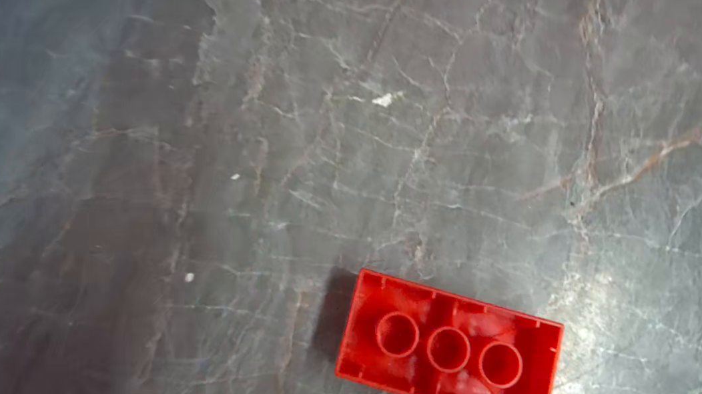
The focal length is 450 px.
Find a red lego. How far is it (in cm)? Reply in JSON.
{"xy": [435, 347], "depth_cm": 14.2}
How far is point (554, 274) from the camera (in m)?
0.161
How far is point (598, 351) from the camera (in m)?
0.156
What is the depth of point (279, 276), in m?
0.163
